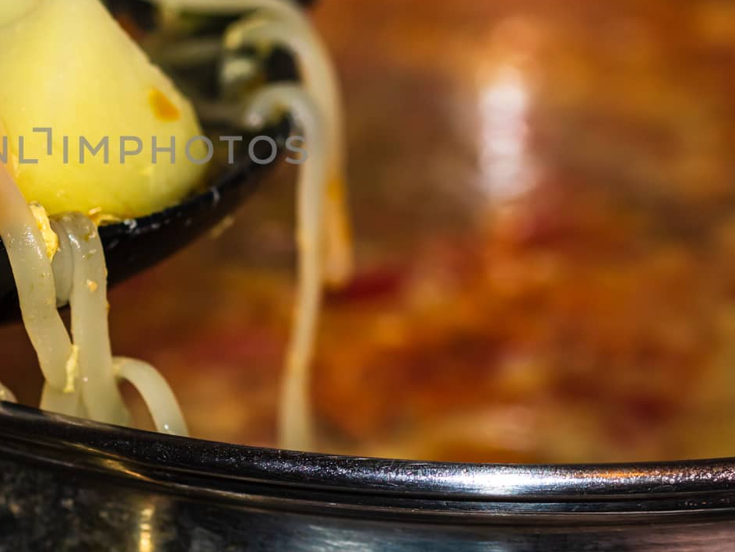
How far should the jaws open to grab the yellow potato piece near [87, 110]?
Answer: Best guess: 3.4 cm.
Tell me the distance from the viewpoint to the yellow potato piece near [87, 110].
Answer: The yellow potato piece near [87, 110] sits about 24.3 cm away.
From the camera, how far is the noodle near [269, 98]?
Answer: Looks like 28.2 cm.
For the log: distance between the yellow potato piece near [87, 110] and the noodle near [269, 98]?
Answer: Just about 4.8 cm.
